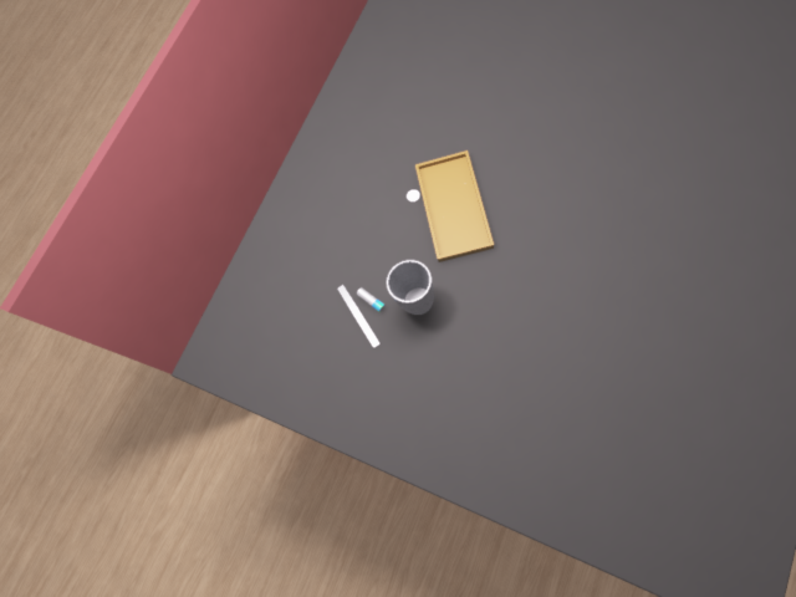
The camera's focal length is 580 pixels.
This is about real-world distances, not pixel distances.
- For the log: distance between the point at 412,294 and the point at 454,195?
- around 0.186 m
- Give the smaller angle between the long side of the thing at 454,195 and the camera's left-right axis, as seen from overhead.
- around 79°
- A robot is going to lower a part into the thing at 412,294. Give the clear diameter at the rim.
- around 0.062 m
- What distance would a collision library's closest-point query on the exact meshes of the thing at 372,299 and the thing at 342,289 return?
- around 0.012 m
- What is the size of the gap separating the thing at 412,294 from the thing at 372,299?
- around 0.028 m
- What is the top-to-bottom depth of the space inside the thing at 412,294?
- around 0.089 m
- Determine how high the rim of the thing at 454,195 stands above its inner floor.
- around 0.010 m
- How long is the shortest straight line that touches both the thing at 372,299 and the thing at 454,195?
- around 0.113 m
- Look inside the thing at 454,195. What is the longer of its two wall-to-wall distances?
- around 0.175 m
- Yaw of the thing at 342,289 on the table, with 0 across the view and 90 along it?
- around 59°
